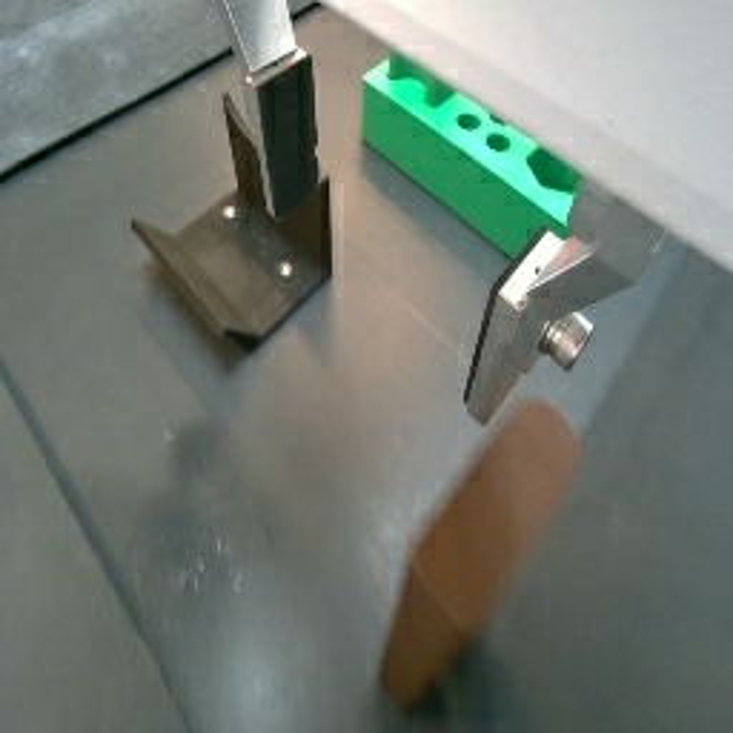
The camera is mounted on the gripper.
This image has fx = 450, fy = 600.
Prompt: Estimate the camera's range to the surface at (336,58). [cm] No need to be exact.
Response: 54

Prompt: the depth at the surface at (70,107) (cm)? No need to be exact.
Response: 45

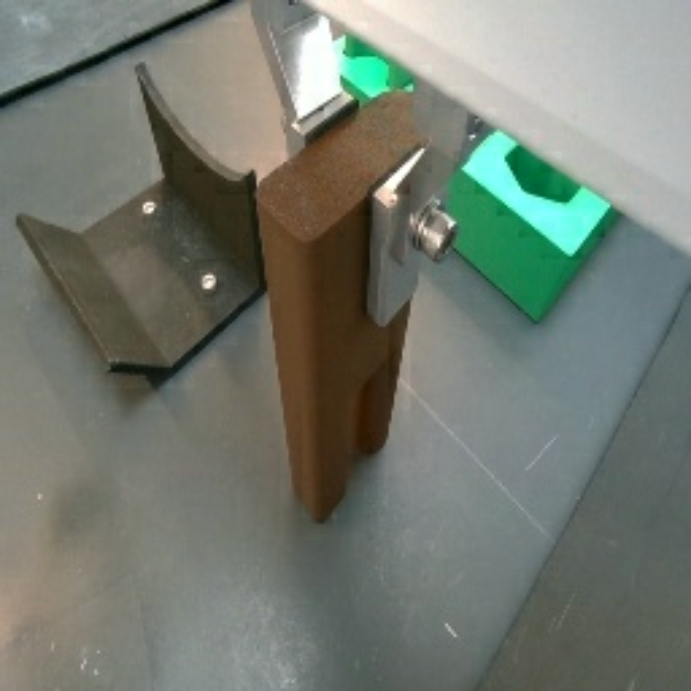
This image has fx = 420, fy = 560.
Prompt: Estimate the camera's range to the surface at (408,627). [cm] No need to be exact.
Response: 20

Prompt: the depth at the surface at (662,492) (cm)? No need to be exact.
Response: 20

